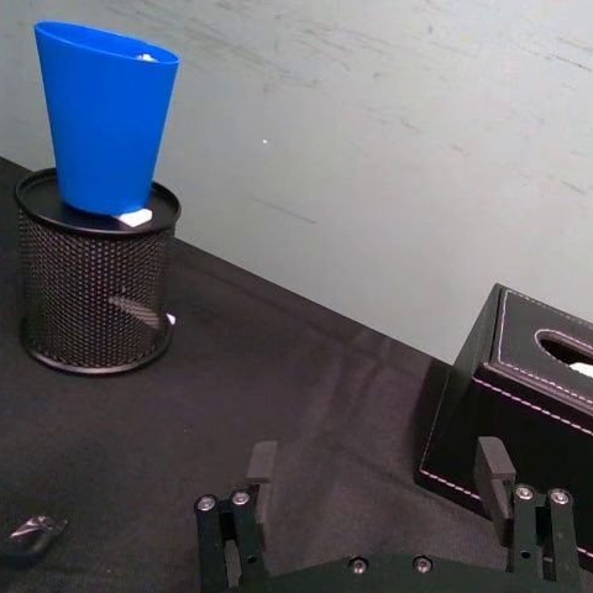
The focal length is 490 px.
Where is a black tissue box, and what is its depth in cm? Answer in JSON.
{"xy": [589, 431], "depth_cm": 25.0}
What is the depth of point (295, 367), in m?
0.36
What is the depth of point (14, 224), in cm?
40.4
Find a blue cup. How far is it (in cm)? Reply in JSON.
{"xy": [104, 119], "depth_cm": 22.2}
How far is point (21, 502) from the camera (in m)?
0.21
